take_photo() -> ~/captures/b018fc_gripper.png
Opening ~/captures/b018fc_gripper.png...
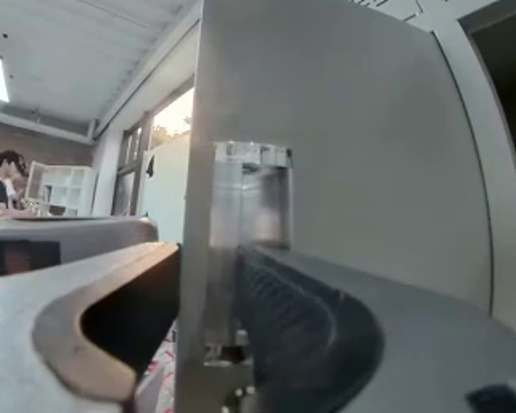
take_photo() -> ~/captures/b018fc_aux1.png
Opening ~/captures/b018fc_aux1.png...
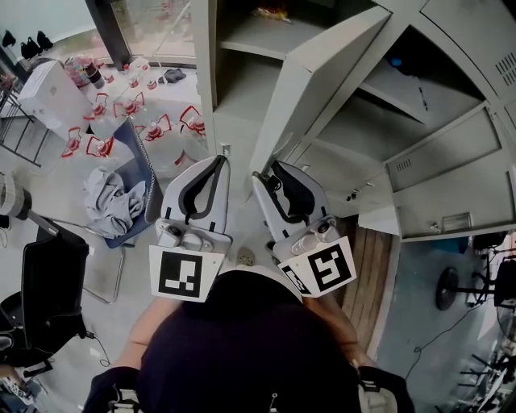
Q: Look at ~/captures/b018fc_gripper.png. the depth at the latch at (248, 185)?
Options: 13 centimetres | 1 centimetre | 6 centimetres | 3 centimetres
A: 13 centimetres
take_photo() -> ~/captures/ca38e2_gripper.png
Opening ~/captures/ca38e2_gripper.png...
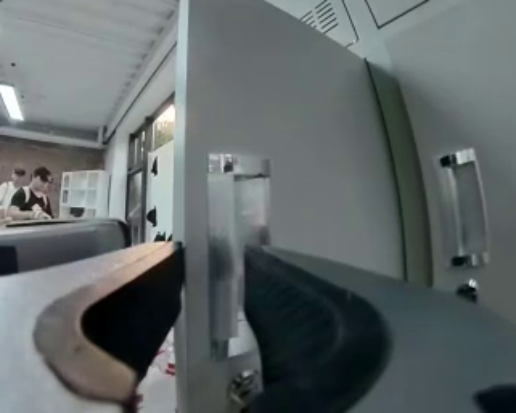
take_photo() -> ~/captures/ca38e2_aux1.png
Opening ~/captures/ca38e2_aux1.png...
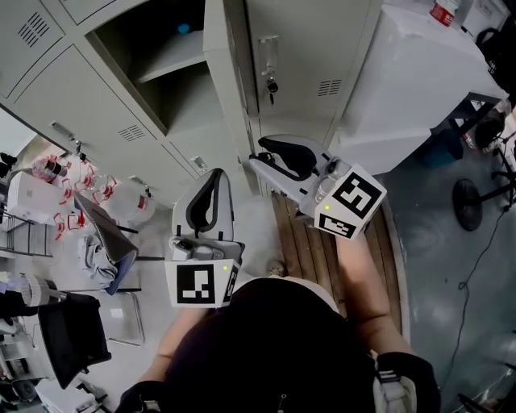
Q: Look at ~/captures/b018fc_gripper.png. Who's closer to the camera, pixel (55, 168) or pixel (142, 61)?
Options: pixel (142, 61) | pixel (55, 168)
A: pixel (142, 61)
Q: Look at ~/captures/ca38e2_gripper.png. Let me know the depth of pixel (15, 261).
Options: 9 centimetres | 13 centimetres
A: 9 centimetres
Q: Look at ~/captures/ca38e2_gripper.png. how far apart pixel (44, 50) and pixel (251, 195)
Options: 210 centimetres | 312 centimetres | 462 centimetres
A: 312 centimetres
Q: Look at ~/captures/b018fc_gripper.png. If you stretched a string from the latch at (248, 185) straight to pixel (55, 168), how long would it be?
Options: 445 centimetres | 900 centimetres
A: 445 centimetres
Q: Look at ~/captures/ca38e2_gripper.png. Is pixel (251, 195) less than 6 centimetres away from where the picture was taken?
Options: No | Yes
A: No
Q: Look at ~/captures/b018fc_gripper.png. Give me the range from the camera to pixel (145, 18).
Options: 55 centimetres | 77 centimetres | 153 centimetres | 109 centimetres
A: 153 centimetres
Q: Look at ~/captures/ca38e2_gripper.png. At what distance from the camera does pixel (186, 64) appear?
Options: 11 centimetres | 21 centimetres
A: 11 centimetres
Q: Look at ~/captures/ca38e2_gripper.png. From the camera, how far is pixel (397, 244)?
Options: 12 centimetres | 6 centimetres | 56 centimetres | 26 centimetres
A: 26 centimetres
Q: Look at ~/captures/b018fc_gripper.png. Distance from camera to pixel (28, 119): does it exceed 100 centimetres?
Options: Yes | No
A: Yes
